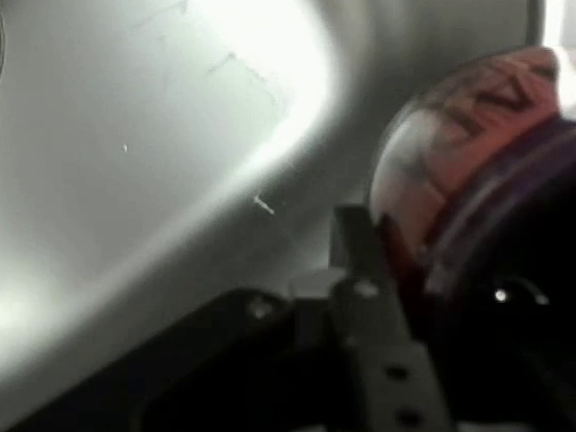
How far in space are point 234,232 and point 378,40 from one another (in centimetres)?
12.4

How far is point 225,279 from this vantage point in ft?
1.324

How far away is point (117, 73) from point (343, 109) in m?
0.119

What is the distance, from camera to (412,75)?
38.7cm

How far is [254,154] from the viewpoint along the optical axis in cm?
39.9

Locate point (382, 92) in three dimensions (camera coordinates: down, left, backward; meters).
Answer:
(-0.064, -0.048, -0.394)

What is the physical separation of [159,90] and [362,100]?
0.346ft

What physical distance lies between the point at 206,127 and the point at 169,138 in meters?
0.021

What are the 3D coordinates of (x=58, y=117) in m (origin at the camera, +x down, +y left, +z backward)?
(-0.052, 0.120, -0.391)

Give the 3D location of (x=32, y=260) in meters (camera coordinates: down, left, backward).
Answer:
(0.024, 0.135, -0.398)

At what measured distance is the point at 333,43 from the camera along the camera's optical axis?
15.48 inches

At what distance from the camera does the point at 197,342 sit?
0.112 meters

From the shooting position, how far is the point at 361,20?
39.0 cm

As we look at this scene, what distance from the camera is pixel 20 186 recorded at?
393mm

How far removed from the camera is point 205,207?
40.0 centimetres

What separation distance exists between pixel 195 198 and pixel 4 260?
0.107m

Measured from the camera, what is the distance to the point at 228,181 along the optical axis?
400mm

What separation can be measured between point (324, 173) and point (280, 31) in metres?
0.077
